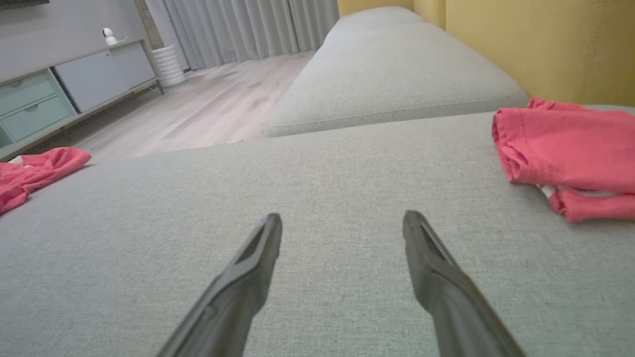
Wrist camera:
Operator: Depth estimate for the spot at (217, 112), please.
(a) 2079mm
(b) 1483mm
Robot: a
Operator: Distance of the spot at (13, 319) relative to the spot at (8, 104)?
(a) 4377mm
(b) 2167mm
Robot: b
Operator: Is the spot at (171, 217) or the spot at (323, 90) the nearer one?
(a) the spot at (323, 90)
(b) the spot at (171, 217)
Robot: b
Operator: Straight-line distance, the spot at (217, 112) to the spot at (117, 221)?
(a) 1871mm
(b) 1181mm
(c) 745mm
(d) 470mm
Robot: a
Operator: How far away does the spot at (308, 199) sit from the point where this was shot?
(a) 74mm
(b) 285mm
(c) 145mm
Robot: b
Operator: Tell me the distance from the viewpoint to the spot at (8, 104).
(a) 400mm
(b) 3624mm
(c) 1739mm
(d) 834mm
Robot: c
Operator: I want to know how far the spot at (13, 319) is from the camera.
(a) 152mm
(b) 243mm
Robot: b
